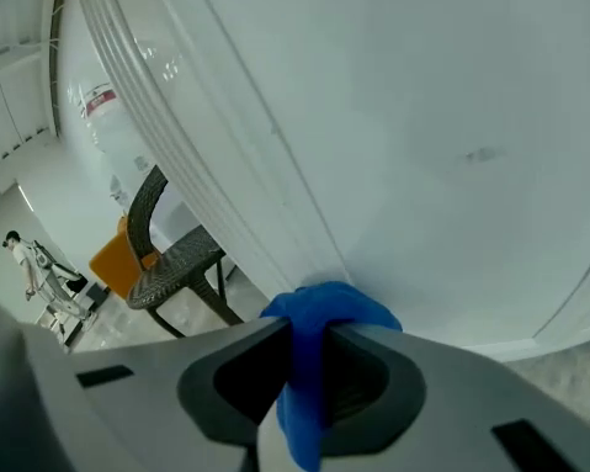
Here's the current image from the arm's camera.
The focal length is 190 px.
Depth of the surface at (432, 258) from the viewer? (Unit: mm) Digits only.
88
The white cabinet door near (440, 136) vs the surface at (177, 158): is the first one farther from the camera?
no
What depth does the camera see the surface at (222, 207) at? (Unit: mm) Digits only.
118
